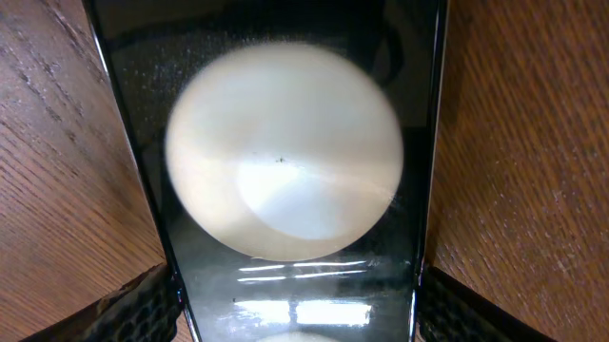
The real-world distance between the spot at pixel x=234, y=325 and the spot at pixel x=229, y=235 is approximately thirty-five millimetres.
Of the two, the spot at pixel x=229, y=235 and the spot at pixel x=99, y=317, the farther is the spot at pixel x=229, y=235.
The depth of the spot at pixel x=127, y=226 exceeds that of the spot at pixel x=217, y=35 by twenty-four millimetres.
The picture puts the spot at pixel x=234, y=325 at a depth of ninety-eight millimetres.
